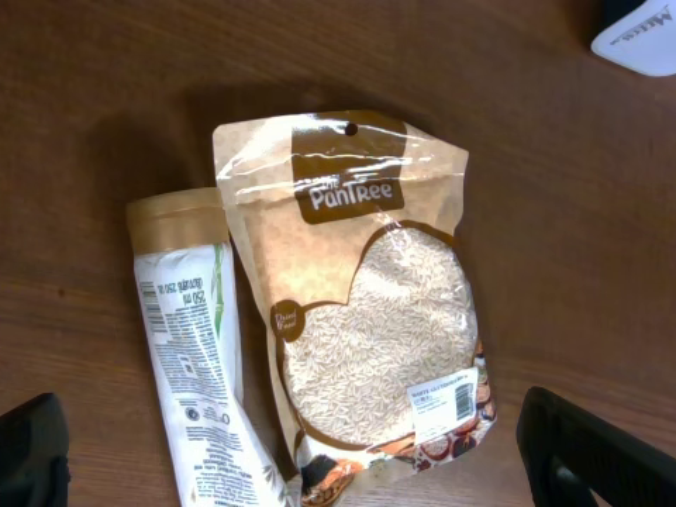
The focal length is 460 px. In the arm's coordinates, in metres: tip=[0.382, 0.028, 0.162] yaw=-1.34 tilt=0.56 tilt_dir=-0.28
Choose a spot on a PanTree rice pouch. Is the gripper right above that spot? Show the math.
PanTree rice pouch: pixel (340, 182)
Going straight down, the gripper lands at: (215, 332)
Gap right in the picture ≈ 0.077 m
Gap up in the picture ≈ 0.082 m
Picture right, in the arm's axes = (cos(yaw), sin(yaw)) = (cos(-1.34), sin(-1.34)) = (0.229, -0.973)
Picture up, in the arm's axes = (-sin(yaw), cos(yaw)) = (0.973, 0.229)
Move = gap right × picture right + gap up × picture up = 0.077 × (0.229, -0.973) + 0.082 × (0.973, 0.229) = (0.097, -0.056) m
New position = tip + move = (0.382, 0.028) + (0.097, -0.056) = (0.479, -0.028) m
Distance to move = √(0.097² + (-0.056)²) = 0.112 m
Lined up (within 0.02 m)? 0.112 ≥ 0.02, so no
